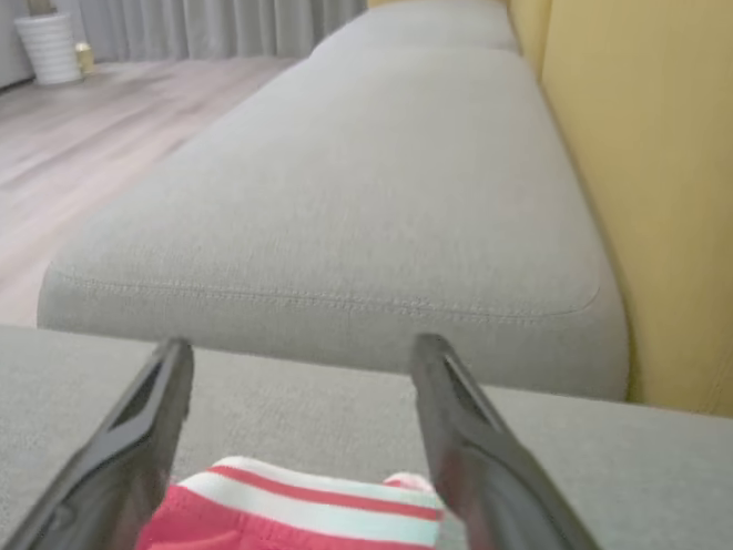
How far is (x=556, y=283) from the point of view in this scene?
471mm

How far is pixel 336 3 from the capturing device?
11.216ft

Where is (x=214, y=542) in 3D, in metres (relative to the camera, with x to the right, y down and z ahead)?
(-0.044, 0.077, 0.149)

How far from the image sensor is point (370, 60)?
3.845 ft

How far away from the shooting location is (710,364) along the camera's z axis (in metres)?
0.41

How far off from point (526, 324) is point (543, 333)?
0.01m

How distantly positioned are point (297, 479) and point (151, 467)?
94 mm

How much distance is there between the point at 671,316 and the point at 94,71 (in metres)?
3.87

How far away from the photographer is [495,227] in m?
0.53

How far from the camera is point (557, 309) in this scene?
1.490 feet

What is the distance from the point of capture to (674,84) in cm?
48.2

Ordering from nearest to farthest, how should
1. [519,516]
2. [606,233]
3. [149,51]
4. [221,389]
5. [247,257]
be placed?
[519,516] < [221,389] < [247,257] < [606,233] < [149,51]

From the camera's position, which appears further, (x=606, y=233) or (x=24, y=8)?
(x=24, y=8)

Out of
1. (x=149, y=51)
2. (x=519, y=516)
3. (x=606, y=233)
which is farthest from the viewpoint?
(x=149, y=51)

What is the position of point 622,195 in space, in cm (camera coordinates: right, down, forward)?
(24.6, -7.6, 56.9)

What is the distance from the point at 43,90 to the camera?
118.04 inches

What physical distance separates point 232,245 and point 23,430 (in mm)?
269

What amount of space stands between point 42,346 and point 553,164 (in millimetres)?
584

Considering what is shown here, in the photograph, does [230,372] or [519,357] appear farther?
[519,357]

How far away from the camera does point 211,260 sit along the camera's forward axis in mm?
491

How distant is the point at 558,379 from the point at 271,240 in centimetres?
27.1

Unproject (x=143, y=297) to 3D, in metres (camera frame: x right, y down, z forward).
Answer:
(-0.205, 0.020, 0.481)

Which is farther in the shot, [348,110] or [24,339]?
[348,110]
